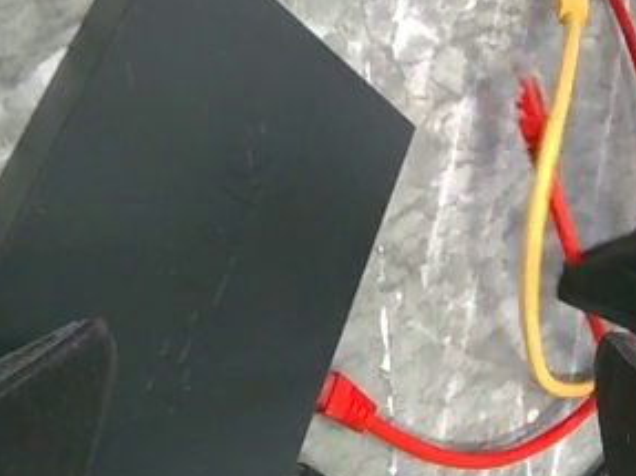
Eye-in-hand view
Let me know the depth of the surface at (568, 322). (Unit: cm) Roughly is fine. around 38 cm
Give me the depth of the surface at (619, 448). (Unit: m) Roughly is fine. around 0.13 m
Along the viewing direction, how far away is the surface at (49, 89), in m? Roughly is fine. around 0.22 m
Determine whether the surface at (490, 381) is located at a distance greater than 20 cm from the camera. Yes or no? yes
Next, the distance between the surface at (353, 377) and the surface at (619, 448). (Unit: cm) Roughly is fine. around 16 cm
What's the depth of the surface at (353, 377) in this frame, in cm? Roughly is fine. around 29 cm
